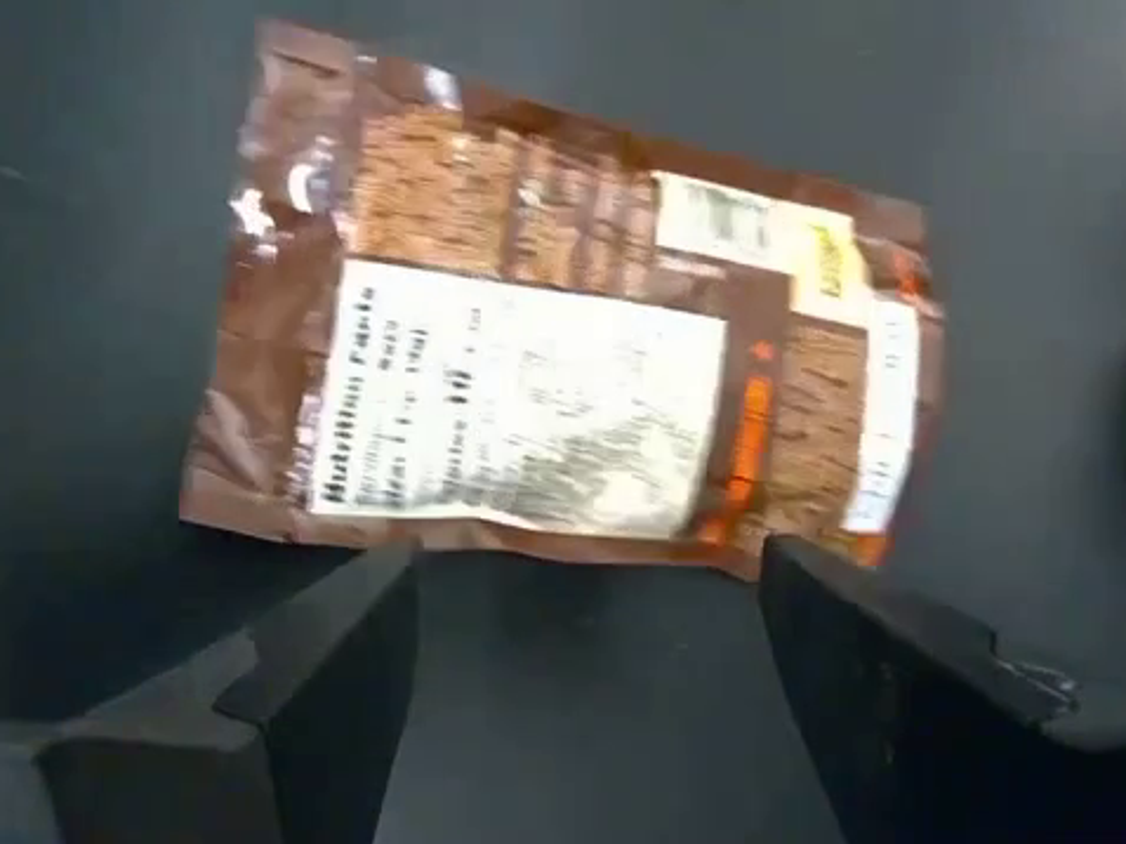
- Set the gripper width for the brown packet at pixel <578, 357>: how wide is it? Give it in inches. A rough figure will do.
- About 3in across.
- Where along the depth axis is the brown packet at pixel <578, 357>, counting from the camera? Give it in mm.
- Approximately 123mm.
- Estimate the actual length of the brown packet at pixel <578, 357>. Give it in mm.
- About 123mm.
